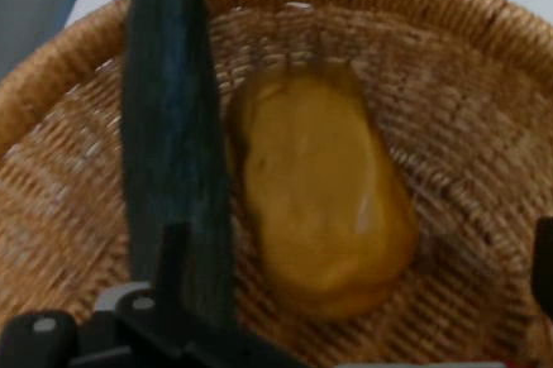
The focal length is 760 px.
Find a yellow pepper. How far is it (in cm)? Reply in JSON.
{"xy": [324, 190], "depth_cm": 25.3}
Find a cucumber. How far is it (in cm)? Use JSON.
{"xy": [172, 62], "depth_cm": 24.2}
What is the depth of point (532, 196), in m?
0.269
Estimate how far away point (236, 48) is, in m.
0.289
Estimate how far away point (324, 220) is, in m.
0.250
